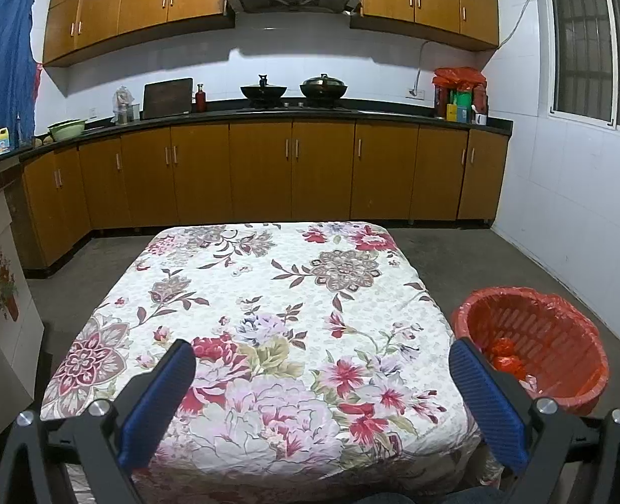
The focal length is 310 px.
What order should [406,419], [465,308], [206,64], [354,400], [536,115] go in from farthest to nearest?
[206,64] > [536,115] > [465,308] > [354,400] > [406,419]

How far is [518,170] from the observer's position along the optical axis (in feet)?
5.730

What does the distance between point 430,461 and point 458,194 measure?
2.045 metres

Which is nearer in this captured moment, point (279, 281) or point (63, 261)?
point (279, 281)

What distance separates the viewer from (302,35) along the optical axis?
192.1 centimetres

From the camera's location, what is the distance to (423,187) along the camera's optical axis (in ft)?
6.364

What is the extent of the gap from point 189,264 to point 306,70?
2.038 metres

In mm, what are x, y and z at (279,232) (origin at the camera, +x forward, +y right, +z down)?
(703, -69, -45)

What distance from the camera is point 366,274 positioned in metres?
0.540

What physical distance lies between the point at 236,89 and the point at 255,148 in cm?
72.4

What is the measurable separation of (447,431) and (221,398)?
242mm

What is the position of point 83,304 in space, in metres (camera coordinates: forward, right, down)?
(1.212, -1.128, 0.254)

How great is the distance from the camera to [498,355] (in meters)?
0.482

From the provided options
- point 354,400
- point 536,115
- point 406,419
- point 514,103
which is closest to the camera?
point 406,419

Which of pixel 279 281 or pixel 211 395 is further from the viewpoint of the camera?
pixel 279 281

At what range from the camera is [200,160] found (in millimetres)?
1750

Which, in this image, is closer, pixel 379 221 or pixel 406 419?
pixel 406 419

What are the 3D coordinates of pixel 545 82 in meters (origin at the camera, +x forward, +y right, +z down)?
(1.346, 1.533, -1.135)

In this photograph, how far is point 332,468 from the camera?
239 millimetres

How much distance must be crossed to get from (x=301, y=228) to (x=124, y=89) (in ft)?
6.876

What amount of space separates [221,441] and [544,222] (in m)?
2.056

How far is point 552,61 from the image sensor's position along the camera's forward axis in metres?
1.242

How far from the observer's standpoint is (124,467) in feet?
0.175
